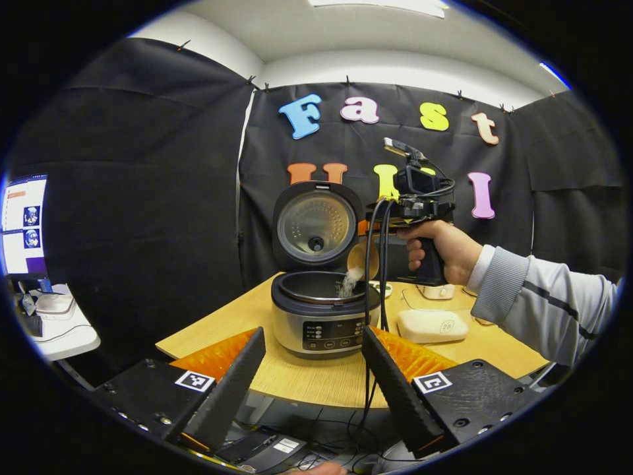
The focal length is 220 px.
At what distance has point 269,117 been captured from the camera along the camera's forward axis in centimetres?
105.0

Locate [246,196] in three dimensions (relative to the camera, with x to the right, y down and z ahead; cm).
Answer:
(-38.1, -25.2, 107.5)

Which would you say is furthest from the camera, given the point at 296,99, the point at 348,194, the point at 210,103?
the point at 296,99

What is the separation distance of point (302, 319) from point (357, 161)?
36.43 inches

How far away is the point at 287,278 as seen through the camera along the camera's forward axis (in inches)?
18.18

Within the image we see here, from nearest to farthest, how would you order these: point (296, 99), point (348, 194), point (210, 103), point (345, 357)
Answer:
point (345, 357), point (348, 194), point (210, 103), point (296, 99)

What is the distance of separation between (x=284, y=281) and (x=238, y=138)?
3.262ft

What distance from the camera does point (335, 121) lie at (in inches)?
39.59

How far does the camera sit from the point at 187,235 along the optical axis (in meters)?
0.828

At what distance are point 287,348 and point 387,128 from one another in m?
1.182

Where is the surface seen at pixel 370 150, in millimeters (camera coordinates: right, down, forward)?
(277, -517, 985)

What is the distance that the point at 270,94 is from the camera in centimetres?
103.9

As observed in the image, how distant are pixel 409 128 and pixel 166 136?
3.988 ft

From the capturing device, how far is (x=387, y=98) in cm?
93.8

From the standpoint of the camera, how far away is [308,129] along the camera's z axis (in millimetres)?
1029

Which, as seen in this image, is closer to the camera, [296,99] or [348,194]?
[348,194]

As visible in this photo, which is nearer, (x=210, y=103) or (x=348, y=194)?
(x=348, y=194)

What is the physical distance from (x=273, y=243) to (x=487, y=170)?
1.201 m

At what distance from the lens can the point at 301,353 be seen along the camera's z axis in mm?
349

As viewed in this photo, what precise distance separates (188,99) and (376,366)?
120.9cm

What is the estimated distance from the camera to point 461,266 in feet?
0.879

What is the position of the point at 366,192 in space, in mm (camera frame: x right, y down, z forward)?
(244, -249, 995)

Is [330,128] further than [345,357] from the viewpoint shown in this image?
Yes
